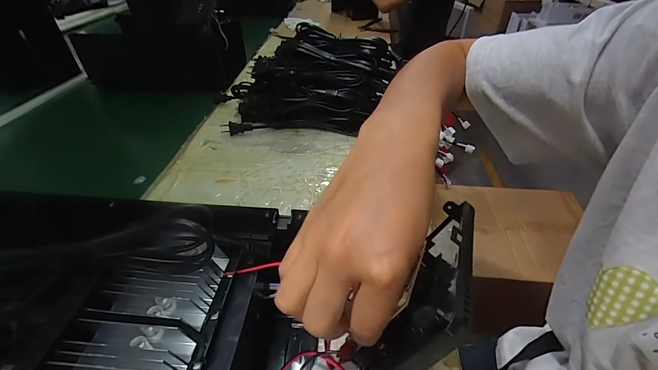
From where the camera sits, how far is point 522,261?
74.2cm

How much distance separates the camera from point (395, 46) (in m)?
1.277

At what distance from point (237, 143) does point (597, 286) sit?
534mm

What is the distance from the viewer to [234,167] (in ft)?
1.753

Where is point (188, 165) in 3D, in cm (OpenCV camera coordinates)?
(-23.0, -3.2, 53.0)

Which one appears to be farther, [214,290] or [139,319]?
[214,290]

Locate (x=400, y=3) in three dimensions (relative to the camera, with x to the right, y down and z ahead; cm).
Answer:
(25.5, -64.9, 115.6)

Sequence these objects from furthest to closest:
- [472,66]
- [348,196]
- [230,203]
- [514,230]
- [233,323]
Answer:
[514,230]
[230,203]
[472,66]
[233,323]
[348,196]

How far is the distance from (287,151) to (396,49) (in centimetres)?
91.6

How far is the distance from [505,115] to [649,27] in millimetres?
114

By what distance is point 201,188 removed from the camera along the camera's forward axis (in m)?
0.489

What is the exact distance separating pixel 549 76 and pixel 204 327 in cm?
33.0

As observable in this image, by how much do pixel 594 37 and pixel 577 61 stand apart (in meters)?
0.019

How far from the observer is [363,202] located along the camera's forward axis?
0.179 m

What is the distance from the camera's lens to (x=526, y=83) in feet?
0.919

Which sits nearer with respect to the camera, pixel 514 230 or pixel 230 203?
pixel 230 203

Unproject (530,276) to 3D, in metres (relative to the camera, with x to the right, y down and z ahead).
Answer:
(0.440, 0.201, 0.706)

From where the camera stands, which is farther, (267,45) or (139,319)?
(267,45)

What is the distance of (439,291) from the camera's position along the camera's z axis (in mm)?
255

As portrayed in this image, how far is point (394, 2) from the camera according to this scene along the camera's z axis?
1122 millimetres

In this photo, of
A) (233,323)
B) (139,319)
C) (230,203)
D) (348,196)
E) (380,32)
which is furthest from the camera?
(380,32)

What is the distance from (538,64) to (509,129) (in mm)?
73

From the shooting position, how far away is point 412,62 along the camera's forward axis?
0.341 m
